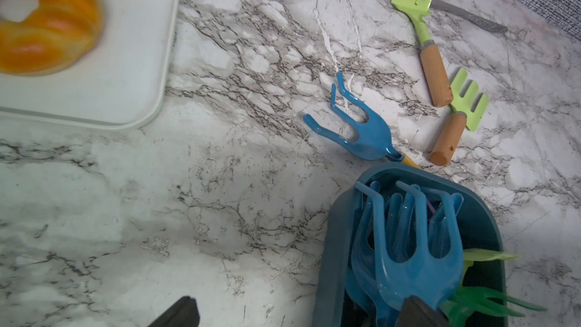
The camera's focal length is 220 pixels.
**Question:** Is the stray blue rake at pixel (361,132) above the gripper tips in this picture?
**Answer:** yes

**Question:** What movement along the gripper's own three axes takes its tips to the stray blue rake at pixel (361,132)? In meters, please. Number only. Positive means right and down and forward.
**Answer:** 0.07, -0.03, 0.18

